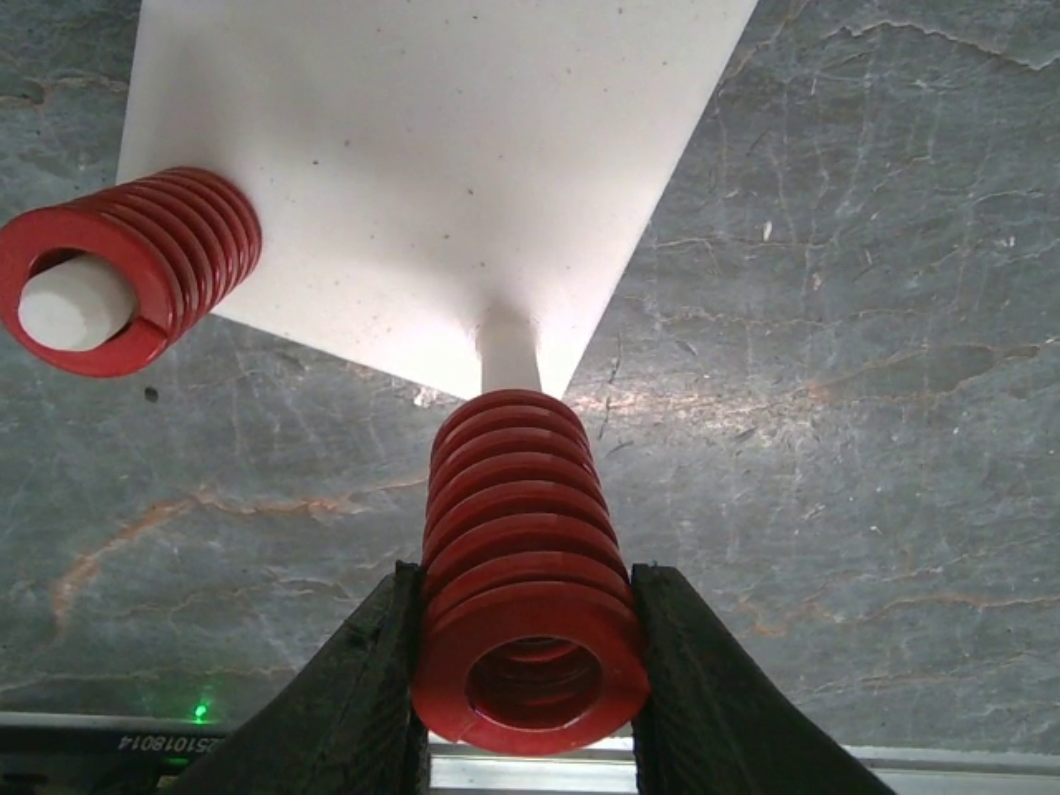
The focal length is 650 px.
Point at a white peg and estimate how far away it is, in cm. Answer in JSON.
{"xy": [505, 348], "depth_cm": 16.3}
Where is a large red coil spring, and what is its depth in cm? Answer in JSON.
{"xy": [527, 547], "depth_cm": 9.1}
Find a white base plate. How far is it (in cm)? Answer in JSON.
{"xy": [431, 149], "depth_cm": 15.1}
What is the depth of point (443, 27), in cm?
14.0
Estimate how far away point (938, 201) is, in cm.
17.8
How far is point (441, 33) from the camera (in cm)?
14.0
